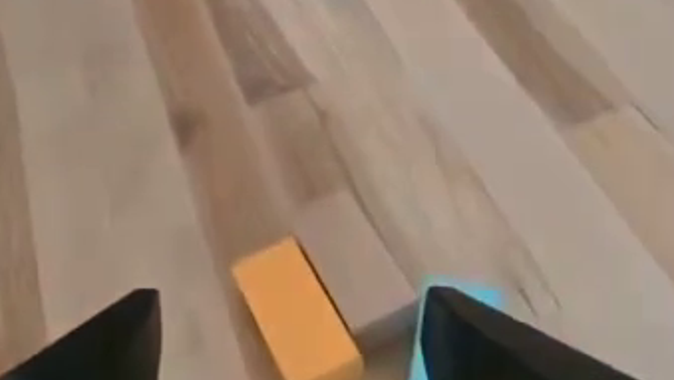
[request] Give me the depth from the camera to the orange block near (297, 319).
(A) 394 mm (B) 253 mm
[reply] (B)
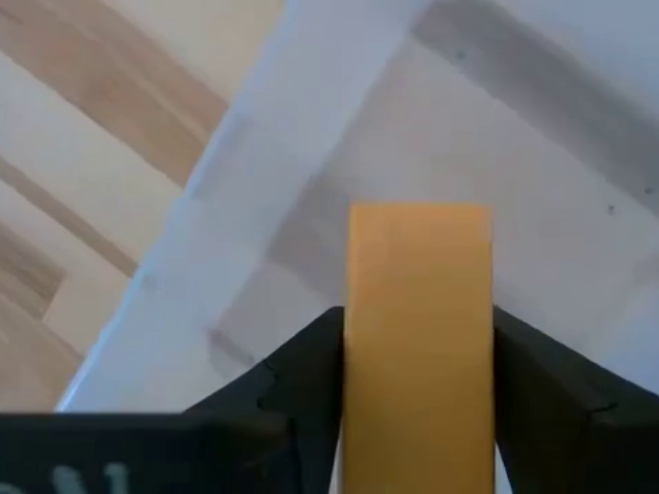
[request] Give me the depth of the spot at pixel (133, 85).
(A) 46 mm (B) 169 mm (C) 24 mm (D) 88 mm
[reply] (B)
